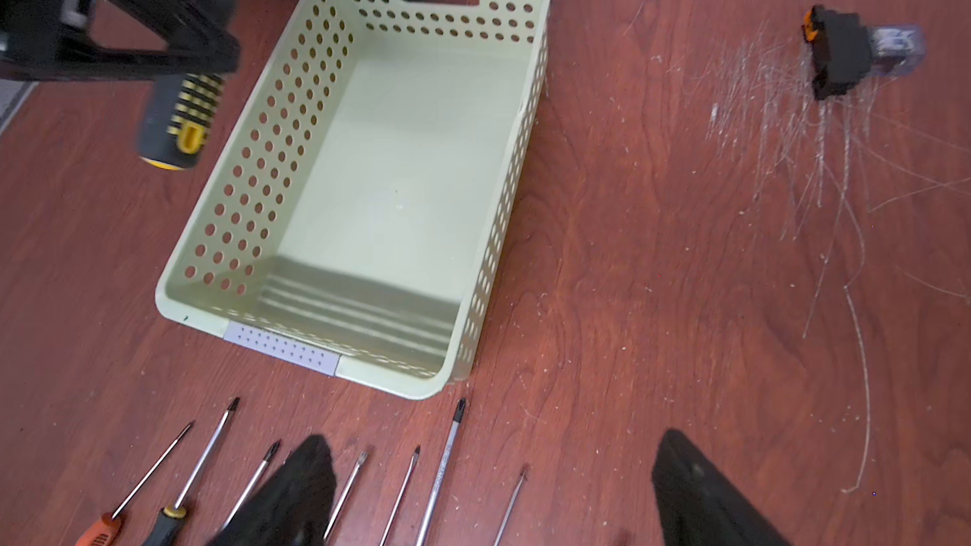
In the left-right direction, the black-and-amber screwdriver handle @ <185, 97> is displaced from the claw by 17.2 centimeters left.
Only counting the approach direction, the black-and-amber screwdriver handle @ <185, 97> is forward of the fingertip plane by 17.0 centimeters.
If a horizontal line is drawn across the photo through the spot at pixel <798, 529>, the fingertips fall above it.
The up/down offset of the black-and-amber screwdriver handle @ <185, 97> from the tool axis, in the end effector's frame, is 3.7 centimeters up.
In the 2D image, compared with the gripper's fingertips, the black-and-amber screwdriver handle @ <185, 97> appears higher.
